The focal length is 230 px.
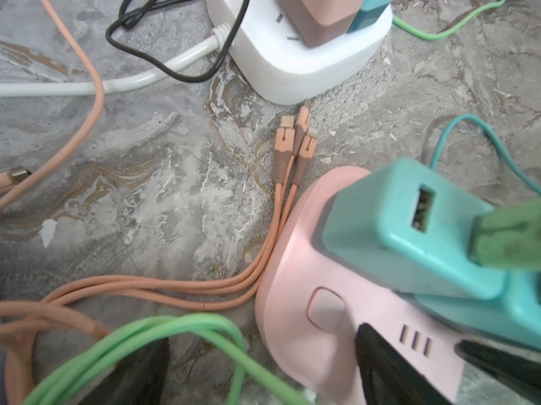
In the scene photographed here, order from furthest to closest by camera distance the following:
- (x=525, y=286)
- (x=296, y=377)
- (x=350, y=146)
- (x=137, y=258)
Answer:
(x=350, y=146) → (x=137, y=258) → (x=296, y=377) → (x=525, y=286)

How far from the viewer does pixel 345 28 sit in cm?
12.2

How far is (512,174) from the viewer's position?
179 millimetres

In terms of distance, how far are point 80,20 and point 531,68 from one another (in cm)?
34.8

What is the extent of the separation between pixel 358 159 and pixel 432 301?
0.304 ft

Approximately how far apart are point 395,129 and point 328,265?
0.116m

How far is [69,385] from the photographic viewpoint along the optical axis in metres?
0.062

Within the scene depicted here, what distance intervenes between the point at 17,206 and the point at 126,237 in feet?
0.179

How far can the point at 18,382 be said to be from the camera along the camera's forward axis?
8.8cm

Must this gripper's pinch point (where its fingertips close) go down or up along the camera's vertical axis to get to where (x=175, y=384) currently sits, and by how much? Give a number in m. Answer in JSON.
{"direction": "down", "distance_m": 0.030}

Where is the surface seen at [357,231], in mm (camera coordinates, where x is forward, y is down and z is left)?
(68, 8, -26)

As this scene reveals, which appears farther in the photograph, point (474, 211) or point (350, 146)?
point (350, 146)

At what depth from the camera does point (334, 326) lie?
0.097m

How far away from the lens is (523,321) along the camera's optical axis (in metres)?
0.064

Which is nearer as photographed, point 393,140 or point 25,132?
point 25,132

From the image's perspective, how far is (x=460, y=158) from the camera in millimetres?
172

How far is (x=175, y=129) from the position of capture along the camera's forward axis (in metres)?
0.133

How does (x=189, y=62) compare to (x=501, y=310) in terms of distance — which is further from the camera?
(x=189, y=62)

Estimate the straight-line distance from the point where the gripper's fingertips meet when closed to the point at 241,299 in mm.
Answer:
28

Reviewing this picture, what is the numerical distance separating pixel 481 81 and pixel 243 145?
203 mm

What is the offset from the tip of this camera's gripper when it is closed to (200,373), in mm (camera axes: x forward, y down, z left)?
(17, 27, 31)

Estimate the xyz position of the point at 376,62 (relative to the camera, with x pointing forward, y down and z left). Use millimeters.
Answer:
(175, -98, -78)

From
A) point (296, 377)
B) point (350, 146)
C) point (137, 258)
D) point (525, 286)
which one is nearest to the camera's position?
point (525, 286)

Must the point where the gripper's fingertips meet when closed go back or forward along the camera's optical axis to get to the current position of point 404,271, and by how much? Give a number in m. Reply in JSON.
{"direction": "back", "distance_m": 0.022}

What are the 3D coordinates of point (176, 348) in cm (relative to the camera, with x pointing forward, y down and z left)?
(11.0, 6.8, 4.7)

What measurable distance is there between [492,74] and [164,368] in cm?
29.7

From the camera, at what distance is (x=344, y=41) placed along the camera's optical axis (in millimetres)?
131
